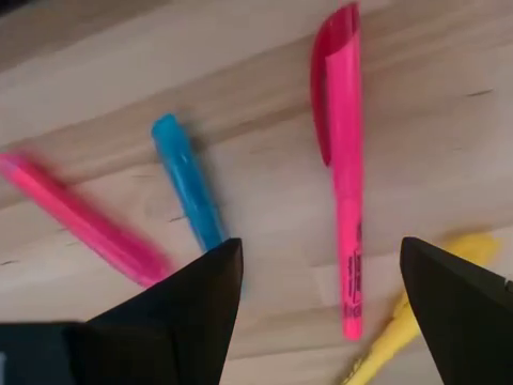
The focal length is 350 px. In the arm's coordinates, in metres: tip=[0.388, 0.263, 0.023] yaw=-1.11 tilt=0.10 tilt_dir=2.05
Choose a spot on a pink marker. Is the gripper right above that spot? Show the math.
Pink marker: pixel (130, 255)
Where the gripper would land: (327, 213)
Error right in the picture ≈ -0.087 m
Error up in the picture ≈ -0.023 m
Picture right, in the arm's axes = (cos(yaw), sin(yaw)) = (cos(-1.11), sin(-1.11)) = (0.445, -0.896)
Picture up, in the arm's axes = (-sin(yaw), cos(yaw)) = (0.896, 0.445)
Move = error right × picture right + error up × picture up = -0.087 × (0.445, -0.896) + (-0.023) × (0.896, 0.445) = (-0.059, 0.068) m
Goal = tip + move = (0.388, 0.263) + (-0.059, 0.068) = (0.329, 0.331) m
Distance to move = √((-0.059)² + 0.068²) = 0.090 m
Lined up (within 0.02 m)? 0.090 ≥ 0.02, so no
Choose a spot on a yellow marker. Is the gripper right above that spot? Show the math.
Yellow marker: pixel (475, 246)
Where the gripper would land: (327, 213)
Error right in the picture ≈ 0.059 m
Error up in the picture ≈ -0.010 m
Picture right, in the arm's axes = (cos(yaw), sin(yaw)) = (cos(-1.11), sin(-1.11)) = (0.445, -0.896)
Picture up, in the arm's axes = (-sin(yaw), cos(yaw)) = (0.896, 0.445)
Move = error right × picture right + error up × picture up = 0.059 × (0.445, -0.896) + (-0.010) × (0.896, 0.445) = (0.017, -0.057) m
Goal = tip + move = (0.388, 0.263) + (0.017, -0.057) = (0.405, 0.206) m
Distance to move = √(0.017² + (-0.057)²) = 0.059 m
Lined up (within 0.02 m)? 0.059 ≥ 0.02, so no
